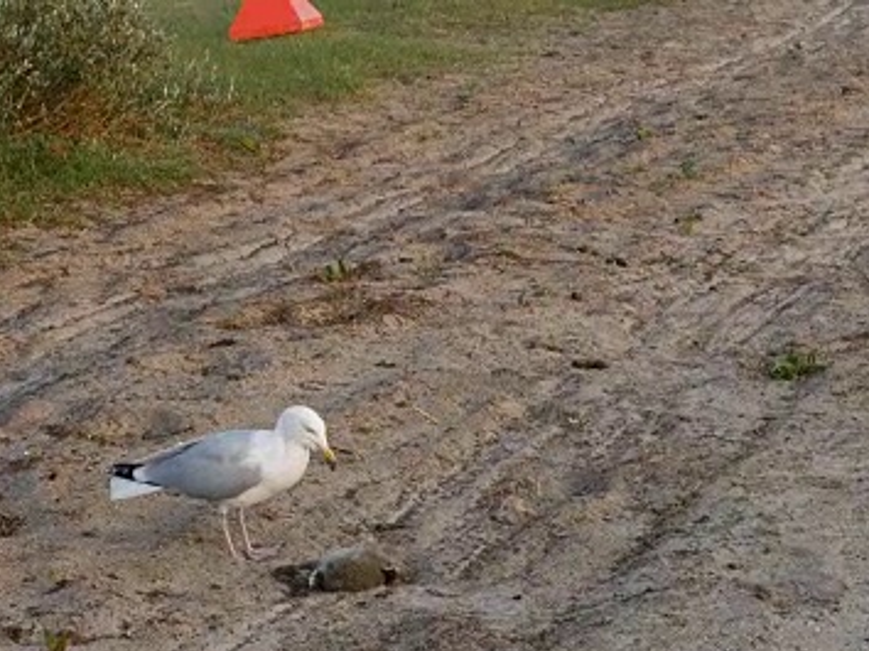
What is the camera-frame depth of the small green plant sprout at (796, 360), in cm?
810.9
